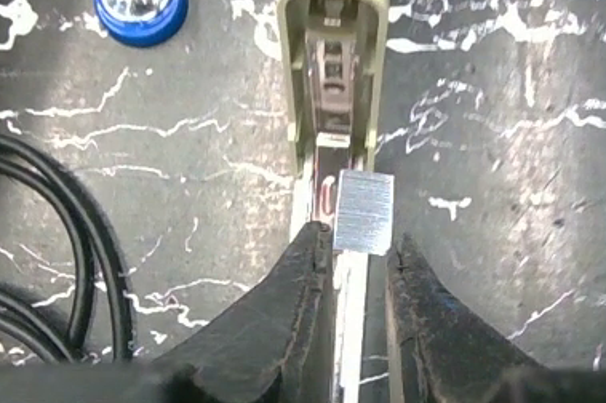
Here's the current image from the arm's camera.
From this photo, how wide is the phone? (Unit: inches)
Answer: not in the image
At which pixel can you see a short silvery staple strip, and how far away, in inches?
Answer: (363, 211), 5.9 inches
